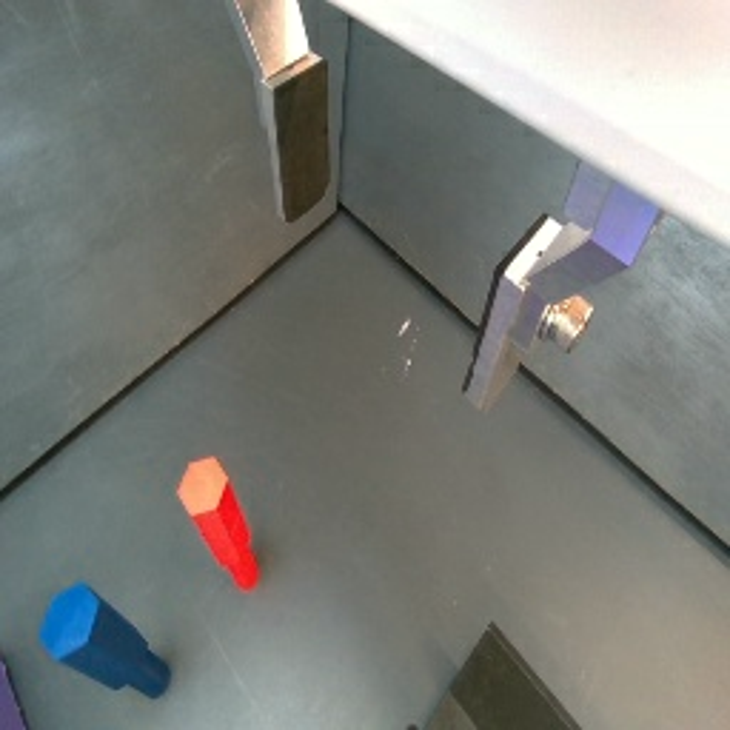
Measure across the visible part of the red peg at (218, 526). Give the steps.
Real size ≈ 2.1 cm
Edges: (204, 534), (242, 515)
Apparent size = √((242 - 204)² + (534 - 515)²) = 42 px
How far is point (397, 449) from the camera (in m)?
0.326
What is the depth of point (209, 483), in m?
0.205
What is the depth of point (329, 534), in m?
0.297
